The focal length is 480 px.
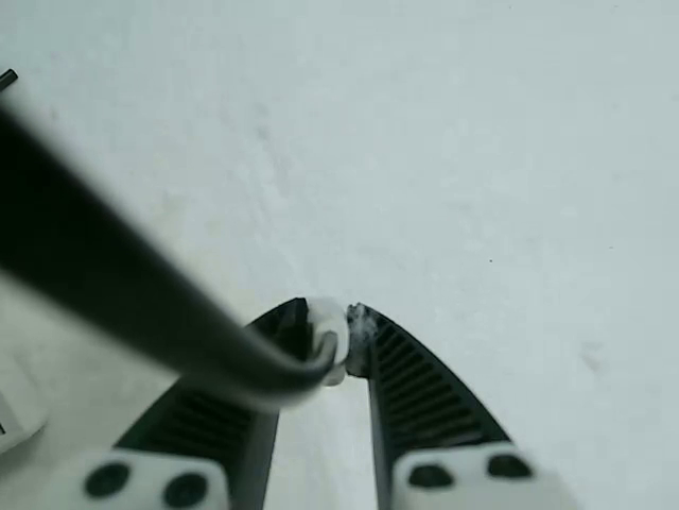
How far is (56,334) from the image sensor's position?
0.636 feet

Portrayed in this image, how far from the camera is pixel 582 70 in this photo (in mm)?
264

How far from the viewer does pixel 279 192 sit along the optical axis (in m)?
0.222

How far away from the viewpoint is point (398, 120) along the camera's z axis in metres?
0.240

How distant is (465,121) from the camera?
0.804ft

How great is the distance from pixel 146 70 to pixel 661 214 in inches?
10.41

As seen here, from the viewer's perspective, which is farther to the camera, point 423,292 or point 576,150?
point 576,150

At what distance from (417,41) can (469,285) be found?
130mm

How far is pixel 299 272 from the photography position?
0.700 feet

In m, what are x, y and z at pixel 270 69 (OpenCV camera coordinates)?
(-0.031, -0.087, 0.237)

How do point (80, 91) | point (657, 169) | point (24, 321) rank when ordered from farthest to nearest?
point (657, 169), point (80, 91), point (24, 321)

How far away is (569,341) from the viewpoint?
0.731 ft

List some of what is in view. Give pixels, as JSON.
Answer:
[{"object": "small white plug", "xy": [327, 332]}]

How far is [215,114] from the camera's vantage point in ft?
0.745

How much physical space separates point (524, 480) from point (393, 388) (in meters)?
0.031

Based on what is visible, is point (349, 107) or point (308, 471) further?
point (349, 107)

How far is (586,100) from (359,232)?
0.147 meters

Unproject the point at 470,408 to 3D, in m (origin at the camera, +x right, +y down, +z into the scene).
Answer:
(0.026, 0.030, 0.092)
